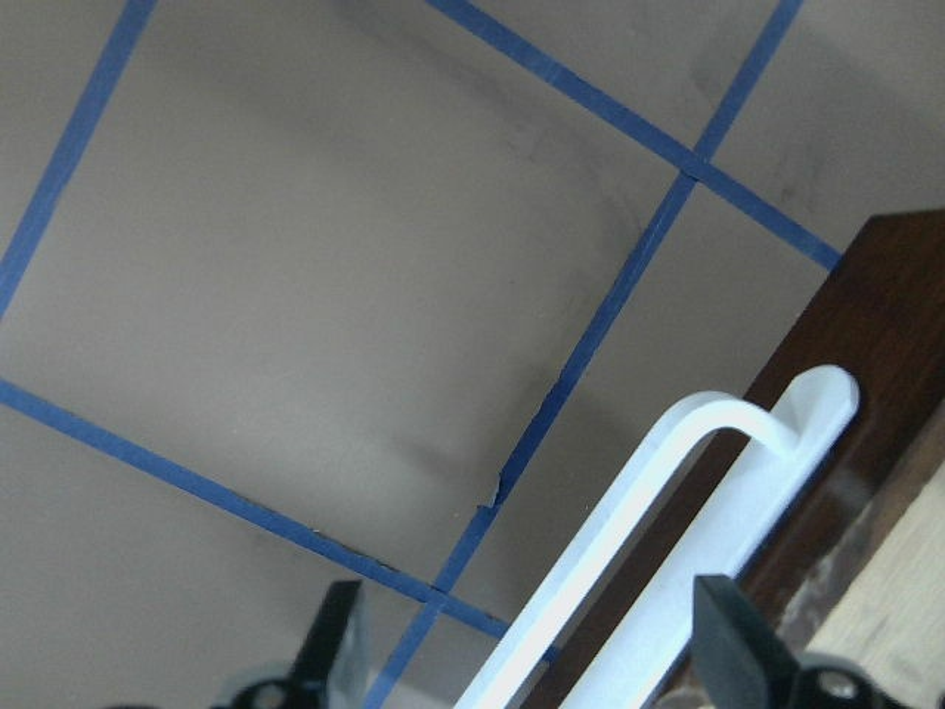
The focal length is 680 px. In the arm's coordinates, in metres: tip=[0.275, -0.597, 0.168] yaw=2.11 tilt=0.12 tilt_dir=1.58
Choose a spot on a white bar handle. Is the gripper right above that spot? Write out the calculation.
White bar handle: pixel (792, 436)
Going straight down, the gripper lands at: (464, 423)
Gap right in the picture ≈ 0.072 m
Gap up in the picture ≈ 0.033 m
Picture right, in the arm's axes = (cos(yaw), sin(yaw)) = (cos(2.11), sin(2.11)) = (-0.513, 0.858)
Picture up, in the arm's axes = (-sin(yaw), cos(yaw)) = (-0.858, -0.513)
Move = gap right × picture right + gap up × picture up = 0.072 × (-0.513, 0.858) + 0.033 × (-0.858, -0.513) = (-0.065, 0.045) m
Goal = tip + move = (0.275, -0.597) + (-0.065, 0.045) = (0.210, -0.552) m
Length of the move = √((-0.065)² + 0.045²) = 0.079 m
Lined up (within 0.02 m)? 0.079 ≥ 0.02, so no
